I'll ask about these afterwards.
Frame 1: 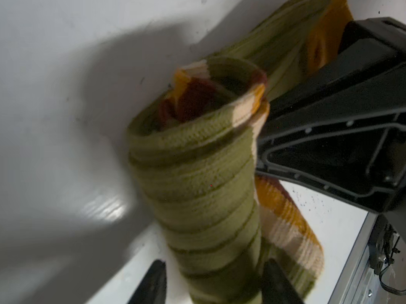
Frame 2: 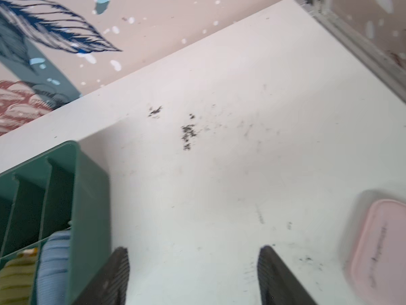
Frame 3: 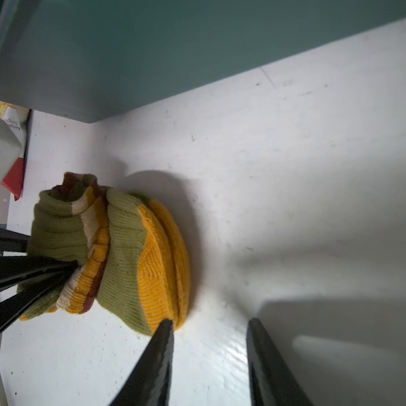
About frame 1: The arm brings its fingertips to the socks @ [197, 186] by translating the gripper 0.4cm to the left, 3.5cm up and 0.2cm forward.
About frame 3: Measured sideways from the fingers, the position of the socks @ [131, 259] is 4.7cm to the left.
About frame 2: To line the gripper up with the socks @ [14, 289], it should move 19.6cm to the left and 17.6cm down.
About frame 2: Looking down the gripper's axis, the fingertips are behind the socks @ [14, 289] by 8.9cm.
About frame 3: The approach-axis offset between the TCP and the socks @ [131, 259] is 5.0cm.
